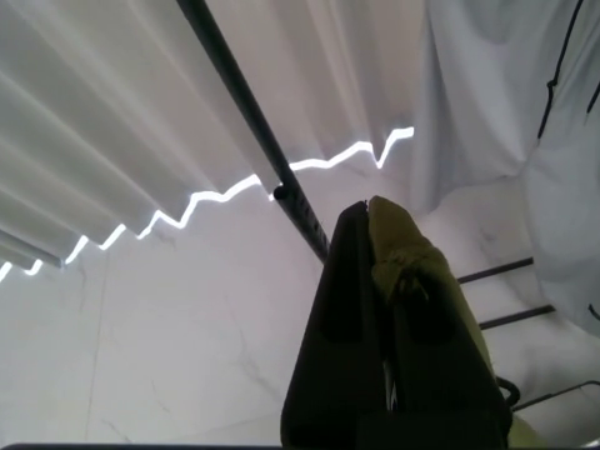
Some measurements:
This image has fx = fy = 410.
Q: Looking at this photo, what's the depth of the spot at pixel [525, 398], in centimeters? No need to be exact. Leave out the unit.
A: 96
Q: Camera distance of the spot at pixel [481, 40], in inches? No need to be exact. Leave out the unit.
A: 20
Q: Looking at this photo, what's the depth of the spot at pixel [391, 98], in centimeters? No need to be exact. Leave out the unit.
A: 133
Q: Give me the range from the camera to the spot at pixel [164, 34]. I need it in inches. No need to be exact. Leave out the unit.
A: 40
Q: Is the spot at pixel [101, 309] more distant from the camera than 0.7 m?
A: Yes.
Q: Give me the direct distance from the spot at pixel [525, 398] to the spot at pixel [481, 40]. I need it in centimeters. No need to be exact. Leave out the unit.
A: 88
